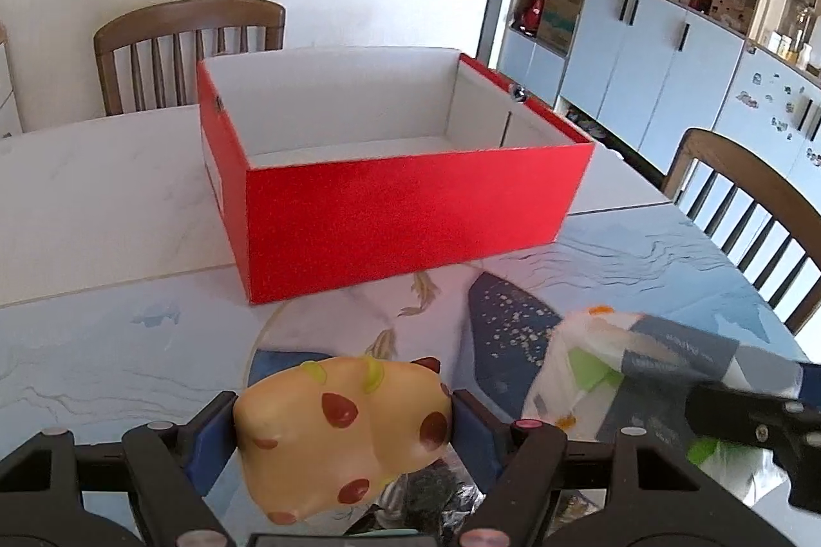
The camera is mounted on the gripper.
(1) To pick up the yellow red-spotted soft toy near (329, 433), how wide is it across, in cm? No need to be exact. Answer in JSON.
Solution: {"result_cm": 4}
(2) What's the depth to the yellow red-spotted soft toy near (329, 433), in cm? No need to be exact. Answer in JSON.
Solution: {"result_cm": 13}
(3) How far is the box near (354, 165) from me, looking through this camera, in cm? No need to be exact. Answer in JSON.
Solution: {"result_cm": 27}
